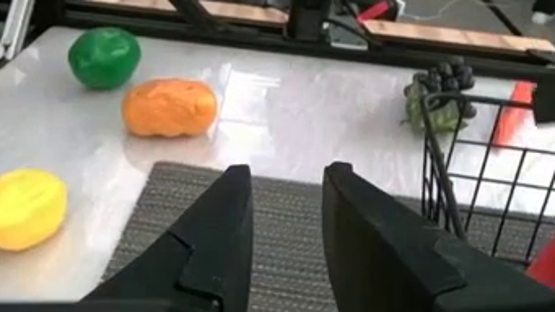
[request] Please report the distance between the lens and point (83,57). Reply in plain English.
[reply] The camera is 54.7 centimeters from point (83,57).
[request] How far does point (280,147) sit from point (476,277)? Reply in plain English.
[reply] ~46.6 centimeters
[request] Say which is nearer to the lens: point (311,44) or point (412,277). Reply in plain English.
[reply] point (412,277)
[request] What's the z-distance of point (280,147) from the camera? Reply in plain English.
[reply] That's 53.0 centimeters.
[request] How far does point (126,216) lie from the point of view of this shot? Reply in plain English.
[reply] Its depth is about 42.2 centimeters.
